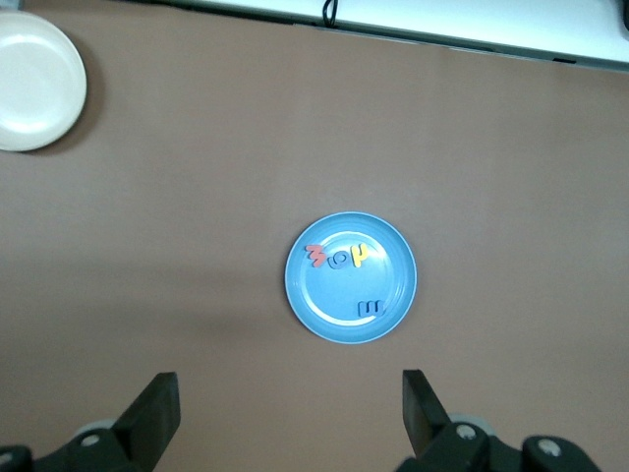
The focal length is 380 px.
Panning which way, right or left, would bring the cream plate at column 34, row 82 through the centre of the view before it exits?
left
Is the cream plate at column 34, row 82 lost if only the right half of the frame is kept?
yes
